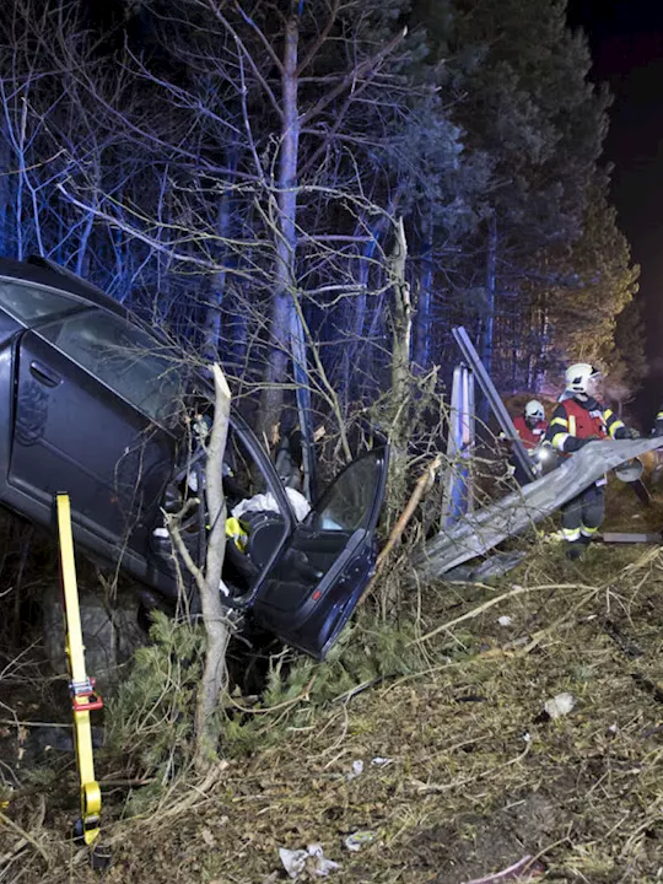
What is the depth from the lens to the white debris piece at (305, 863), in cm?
289.6
